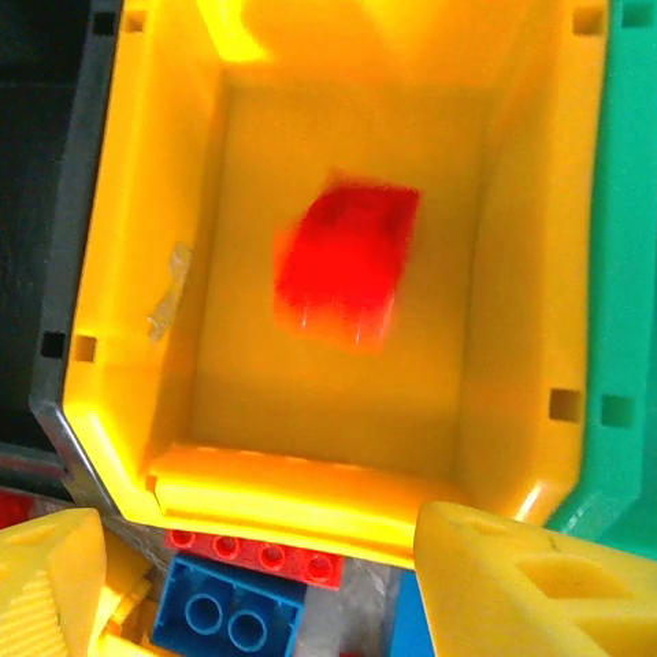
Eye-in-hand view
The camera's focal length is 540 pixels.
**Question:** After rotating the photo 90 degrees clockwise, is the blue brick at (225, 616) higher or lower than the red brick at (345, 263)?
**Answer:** higher

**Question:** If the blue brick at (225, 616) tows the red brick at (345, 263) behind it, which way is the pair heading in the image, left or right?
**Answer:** left

